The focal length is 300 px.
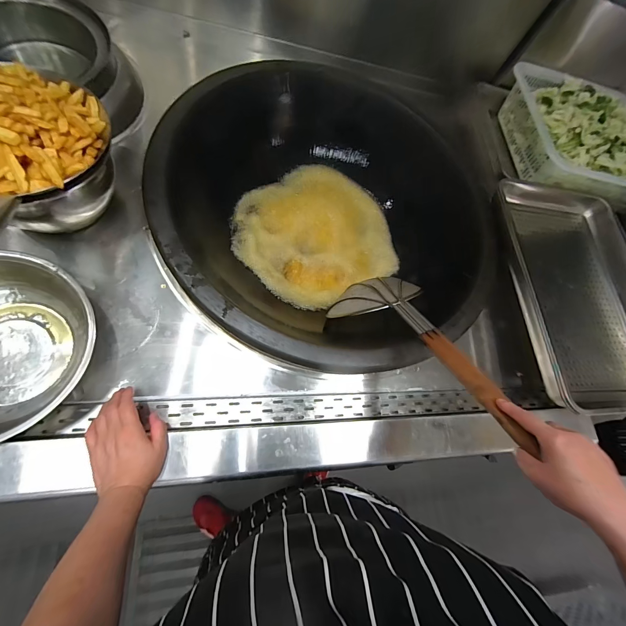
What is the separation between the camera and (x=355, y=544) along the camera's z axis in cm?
24.8

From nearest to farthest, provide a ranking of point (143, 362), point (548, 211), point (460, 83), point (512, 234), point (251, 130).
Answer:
point (143, 362) → point (512, 234) → point (251, 130) → point (548, 211) → point (460, 83)

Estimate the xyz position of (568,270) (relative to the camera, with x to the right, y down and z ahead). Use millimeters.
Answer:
(764, -125, 904)

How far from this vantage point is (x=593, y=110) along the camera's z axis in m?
0.836

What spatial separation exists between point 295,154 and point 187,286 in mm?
595

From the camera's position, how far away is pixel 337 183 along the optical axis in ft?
3.131

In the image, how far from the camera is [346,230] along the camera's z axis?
90.7 cm

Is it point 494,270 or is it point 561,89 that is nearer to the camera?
point 494,270

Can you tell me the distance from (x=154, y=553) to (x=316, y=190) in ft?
4.437

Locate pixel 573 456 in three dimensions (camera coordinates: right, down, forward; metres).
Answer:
(0.283, 0.156, 0.329)

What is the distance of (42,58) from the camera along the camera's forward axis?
0.652 m

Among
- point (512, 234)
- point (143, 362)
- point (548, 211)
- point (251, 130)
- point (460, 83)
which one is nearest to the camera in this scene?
point (143, 362)

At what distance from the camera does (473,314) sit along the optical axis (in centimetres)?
67.9

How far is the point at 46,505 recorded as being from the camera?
2.700ft

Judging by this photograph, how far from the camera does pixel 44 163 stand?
42.6 cm

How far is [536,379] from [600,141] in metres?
0.695

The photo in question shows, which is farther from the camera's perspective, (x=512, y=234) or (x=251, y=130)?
(x=251, y=130)

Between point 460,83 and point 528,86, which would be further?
point 460,83

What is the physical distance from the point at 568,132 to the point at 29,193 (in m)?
1.217

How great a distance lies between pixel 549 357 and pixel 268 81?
94.6 centimetres

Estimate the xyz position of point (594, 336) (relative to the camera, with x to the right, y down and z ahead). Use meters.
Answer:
(0.696, 0.058, 0.750)

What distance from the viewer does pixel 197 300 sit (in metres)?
0.557

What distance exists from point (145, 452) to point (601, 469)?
0.552 m
